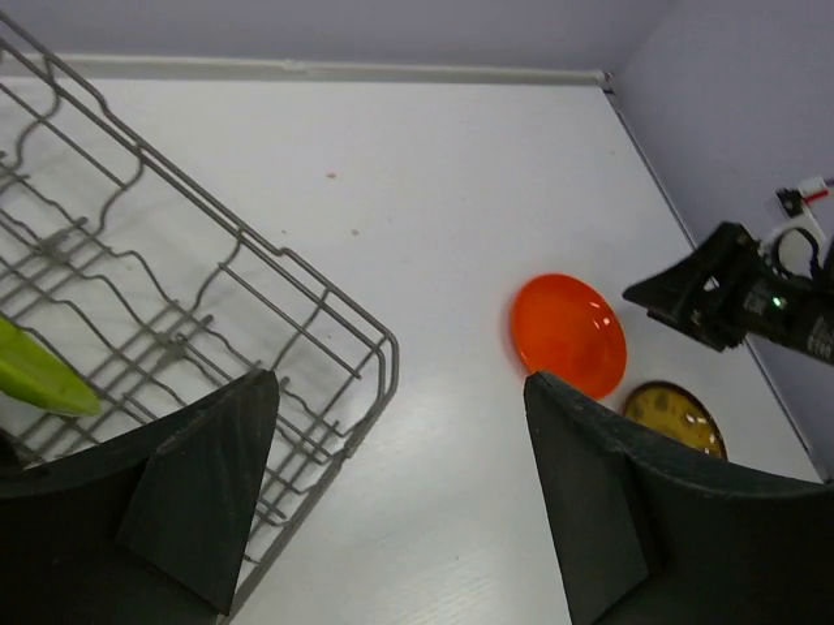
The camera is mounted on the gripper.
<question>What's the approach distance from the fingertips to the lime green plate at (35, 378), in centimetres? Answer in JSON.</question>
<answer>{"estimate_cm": 7.0}</answer>
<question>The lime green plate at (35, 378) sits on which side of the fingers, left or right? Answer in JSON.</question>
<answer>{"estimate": "left"}</answer>
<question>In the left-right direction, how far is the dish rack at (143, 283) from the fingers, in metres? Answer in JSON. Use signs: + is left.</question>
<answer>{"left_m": 0.224}</answer>
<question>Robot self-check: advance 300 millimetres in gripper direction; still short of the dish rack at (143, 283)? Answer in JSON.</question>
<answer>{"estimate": false}</answer>
